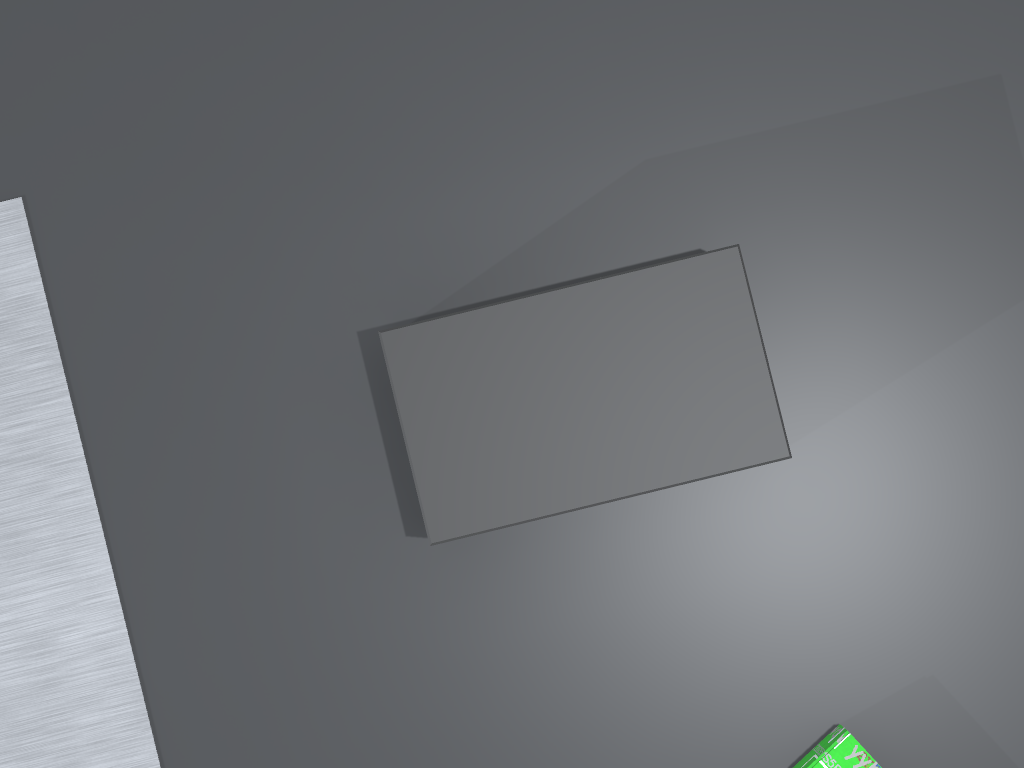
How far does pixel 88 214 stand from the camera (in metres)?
0.606

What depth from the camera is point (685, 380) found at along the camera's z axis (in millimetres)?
560

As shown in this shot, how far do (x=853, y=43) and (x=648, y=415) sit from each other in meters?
0.156

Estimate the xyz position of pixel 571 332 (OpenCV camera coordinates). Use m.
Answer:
(0.019, -0.016, 0.560)

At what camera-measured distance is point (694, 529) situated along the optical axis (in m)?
0.603

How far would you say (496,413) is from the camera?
1.835ft

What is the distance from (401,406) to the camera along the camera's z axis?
22.02 inches

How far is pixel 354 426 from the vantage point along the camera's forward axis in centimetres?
60.4

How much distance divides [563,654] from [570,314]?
4.79 inches

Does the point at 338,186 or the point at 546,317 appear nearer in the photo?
the point at 546,317

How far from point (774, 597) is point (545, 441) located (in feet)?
0.346

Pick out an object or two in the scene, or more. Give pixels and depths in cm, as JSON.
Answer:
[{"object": "box", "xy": [584, 394], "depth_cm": 56.0}]

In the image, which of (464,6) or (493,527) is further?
(464,6)

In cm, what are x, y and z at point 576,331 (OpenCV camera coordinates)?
(2.1, -1.7, 56.0)

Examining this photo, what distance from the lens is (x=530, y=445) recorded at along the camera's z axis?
55.9 centimetres

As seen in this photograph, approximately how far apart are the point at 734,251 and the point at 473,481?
0.111m

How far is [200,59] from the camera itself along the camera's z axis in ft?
1.995
